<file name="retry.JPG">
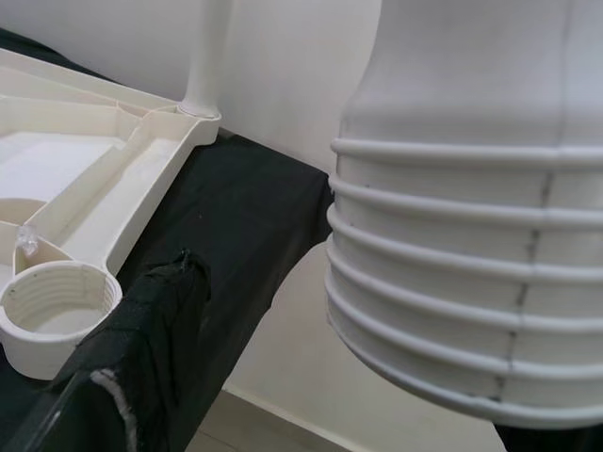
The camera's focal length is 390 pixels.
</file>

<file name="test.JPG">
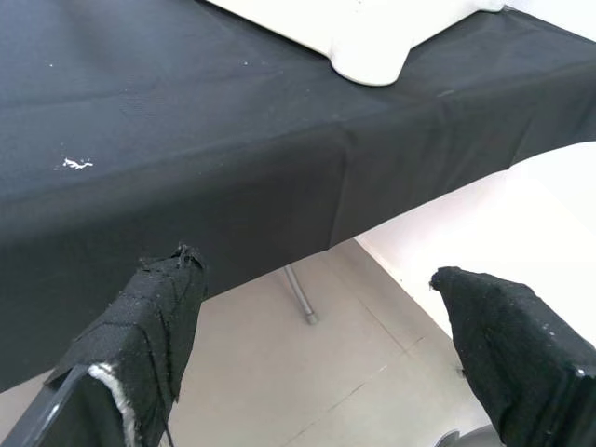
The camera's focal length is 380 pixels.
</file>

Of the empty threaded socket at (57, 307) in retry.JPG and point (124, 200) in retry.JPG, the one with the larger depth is point (124, 200) in retry.JPG.
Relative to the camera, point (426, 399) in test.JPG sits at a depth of 36.7 inches.
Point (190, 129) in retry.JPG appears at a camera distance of 18.6 inches.
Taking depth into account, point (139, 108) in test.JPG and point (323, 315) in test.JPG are 34.1 inches apart.
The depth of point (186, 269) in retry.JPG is 3.4 inches.
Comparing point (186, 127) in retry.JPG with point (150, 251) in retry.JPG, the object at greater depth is point (186, 127) in retry.JPG.
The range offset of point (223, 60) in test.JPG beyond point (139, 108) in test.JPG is 2.3 inches.
